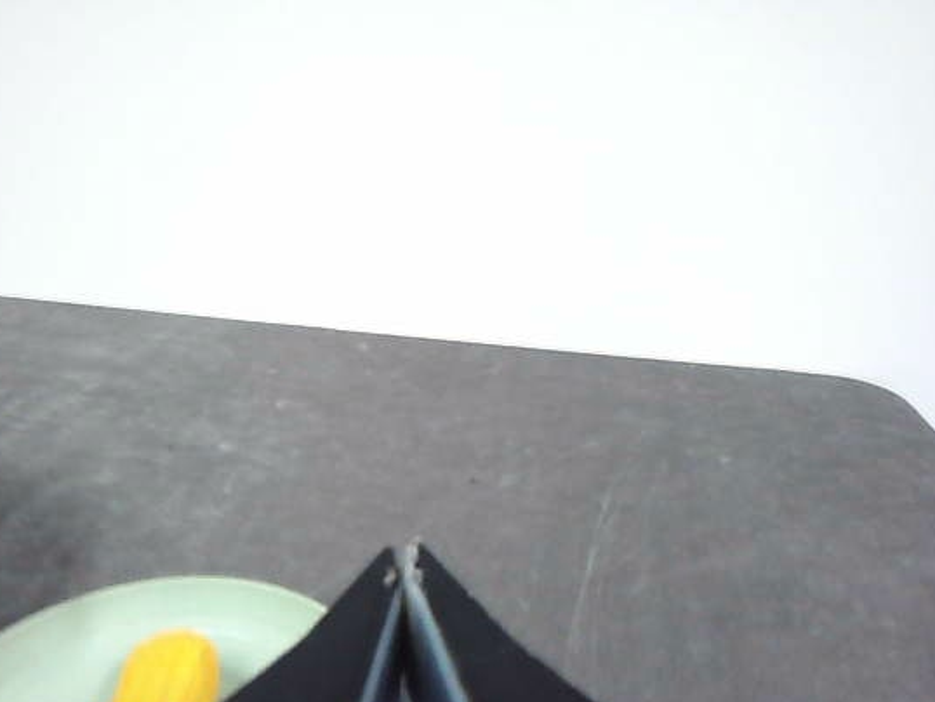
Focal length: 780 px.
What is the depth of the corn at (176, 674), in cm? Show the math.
Physical size ≈ 4.1 cm
Edge pixels: (120, 674), (219, 674)
Size in the image = 219 − 120 = 99 px
Distance from the camera = focal length × physical size ÷ size in the image = 780 × 4.1 ÷ 99 = 32.3 cm
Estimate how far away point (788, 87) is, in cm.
66.6
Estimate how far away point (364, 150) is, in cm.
75.0
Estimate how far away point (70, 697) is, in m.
0.357
